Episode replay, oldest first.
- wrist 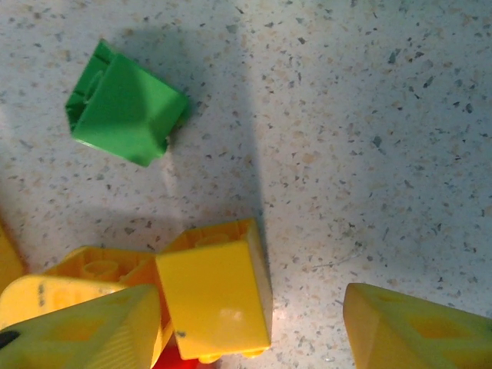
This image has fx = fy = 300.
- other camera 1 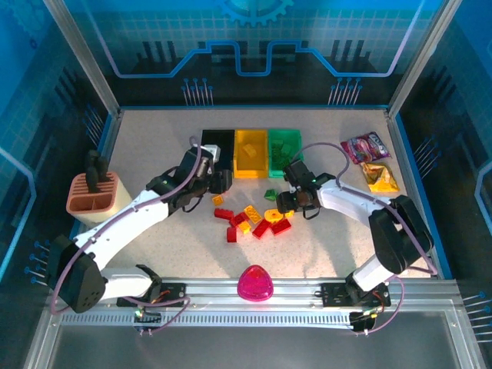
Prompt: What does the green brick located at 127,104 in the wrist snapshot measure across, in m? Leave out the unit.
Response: 0.042

